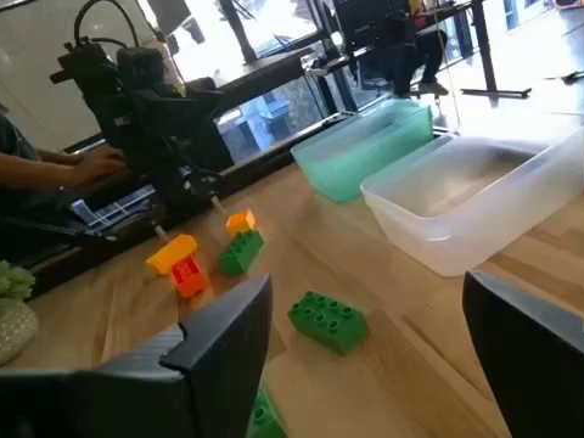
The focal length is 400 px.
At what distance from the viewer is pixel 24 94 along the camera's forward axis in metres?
2.763

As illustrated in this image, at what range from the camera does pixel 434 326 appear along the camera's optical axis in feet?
0.932

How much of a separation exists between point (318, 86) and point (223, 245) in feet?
7.488

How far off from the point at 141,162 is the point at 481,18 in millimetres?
3107

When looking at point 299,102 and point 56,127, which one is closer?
point 56,127

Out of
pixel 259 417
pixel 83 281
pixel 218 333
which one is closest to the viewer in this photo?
pixel 218 333

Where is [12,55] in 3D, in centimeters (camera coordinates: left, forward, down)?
(174.6, 267.8, -103.1)

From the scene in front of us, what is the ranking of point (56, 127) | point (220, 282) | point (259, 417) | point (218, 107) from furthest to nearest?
point (56, 127), point (218, 107), point (220, 282), point (259, 417)

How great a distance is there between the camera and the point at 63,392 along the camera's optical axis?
0.039 metres

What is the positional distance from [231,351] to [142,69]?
0.570 m

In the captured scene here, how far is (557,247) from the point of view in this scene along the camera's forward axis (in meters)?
0.295

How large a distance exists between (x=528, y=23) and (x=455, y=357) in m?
4.660

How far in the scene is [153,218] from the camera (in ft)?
2.342

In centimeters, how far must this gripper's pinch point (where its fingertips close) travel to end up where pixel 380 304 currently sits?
23.5

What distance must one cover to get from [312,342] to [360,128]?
398mm

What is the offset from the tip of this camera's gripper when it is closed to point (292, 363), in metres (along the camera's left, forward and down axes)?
(0.021, 0.209, 0.096)

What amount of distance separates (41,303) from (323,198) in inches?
18.56

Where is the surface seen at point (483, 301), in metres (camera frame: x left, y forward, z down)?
(-0.045, 0.089, 0.019)

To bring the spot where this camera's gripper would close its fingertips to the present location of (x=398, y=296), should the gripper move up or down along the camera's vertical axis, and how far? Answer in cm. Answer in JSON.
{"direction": "down", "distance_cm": 4.7}

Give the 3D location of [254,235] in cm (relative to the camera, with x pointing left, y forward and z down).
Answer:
(4.5, 51.0, 2.1)

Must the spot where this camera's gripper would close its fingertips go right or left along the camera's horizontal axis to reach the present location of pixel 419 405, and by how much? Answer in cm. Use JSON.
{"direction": "right", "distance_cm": 5.7}

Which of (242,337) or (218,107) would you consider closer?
(242,337)

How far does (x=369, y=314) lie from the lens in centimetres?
32.5

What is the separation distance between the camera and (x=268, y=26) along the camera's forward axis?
312.9cm

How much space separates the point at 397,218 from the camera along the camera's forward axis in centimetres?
33.3

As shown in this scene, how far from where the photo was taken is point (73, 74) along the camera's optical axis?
570 millimetres

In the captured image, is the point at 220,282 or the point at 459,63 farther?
the point at 459,63
